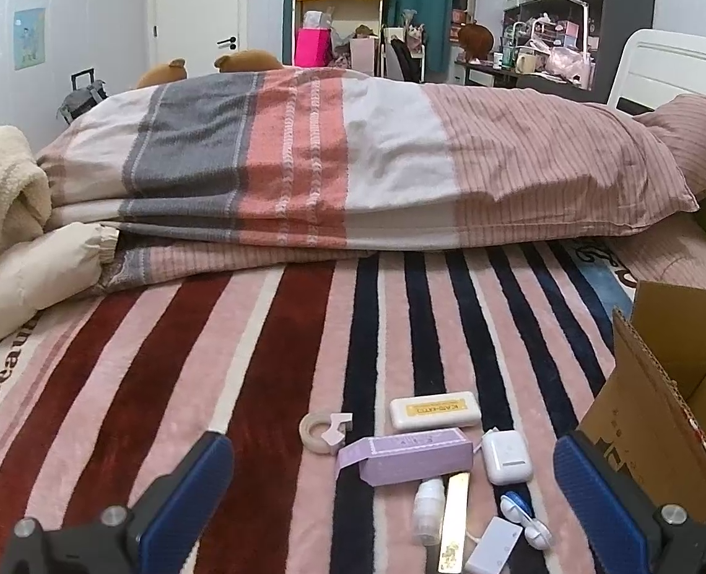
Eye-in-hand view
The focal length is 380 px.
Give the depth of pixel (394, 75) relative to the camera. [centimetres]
About 175.2 cm
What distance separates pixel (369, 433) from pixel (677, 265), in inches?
About 22.3 in
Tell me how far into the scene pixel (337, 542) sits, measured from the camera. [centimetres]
About 23.9 cm
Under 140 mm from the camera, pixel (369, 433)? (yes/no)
No
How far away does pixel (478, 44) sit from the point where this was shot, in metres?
About 1.893 m
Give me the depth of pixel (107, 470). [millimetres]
About 275 mm
